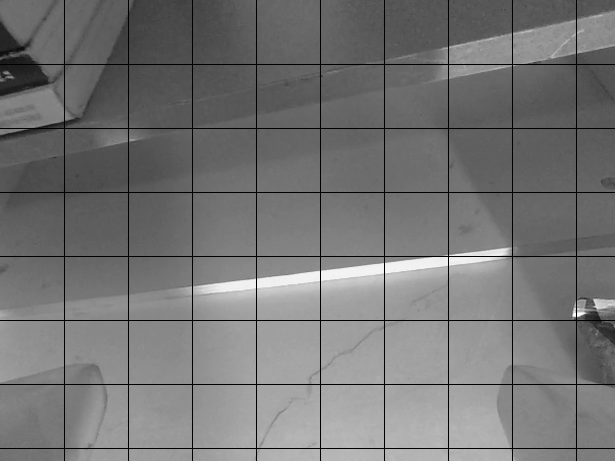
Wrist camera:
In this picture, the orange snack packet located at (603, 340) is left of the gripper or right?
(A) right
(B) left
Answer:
A
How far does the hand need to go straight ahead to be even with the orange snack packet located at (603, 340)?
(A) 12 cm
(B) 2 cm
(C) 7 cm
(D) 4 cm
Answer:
C
